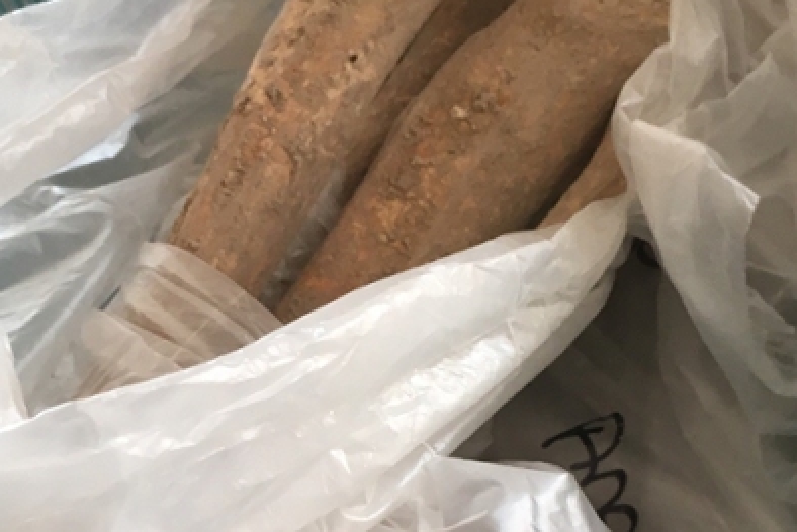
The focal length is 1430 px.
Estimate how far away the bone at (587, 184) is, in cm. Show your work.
Edge pixels: (609, 130), (538, 228)
Real span ≈ 3.7 cm
Span in the image = sqrt((609 - 538)^2 + (228 - 130)^2) = 121 px
Distance from the camera = focal length * real span / span in the image = 1430 * 3.7 / 121 = 43.7 cm
